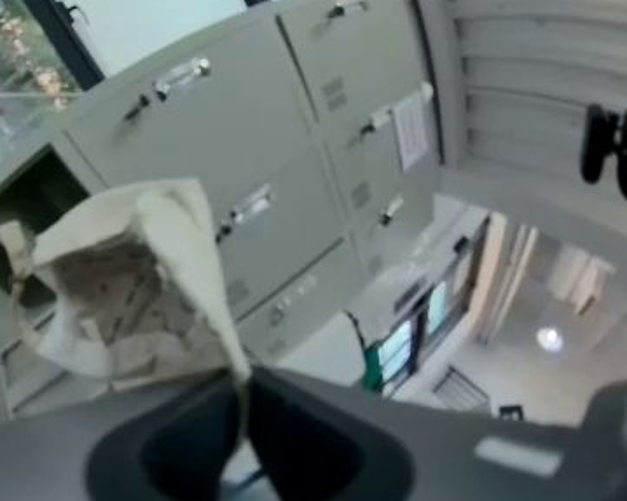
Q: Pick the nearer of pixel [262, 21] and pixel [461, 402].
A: Pixel [262, 21].
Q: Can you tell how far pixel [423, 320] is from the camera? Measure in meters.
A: About 3.732 meters.
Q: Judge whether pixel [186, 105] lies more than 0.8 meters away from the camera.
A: No.
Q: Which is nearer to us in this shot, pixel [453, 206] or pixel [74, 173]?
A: Pixel [74, 173].
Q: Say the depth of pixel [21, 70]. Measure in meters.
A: About 0.477 meters.
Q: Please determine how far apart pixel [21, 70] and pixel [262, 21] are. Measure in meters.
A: About 1.039 meters.
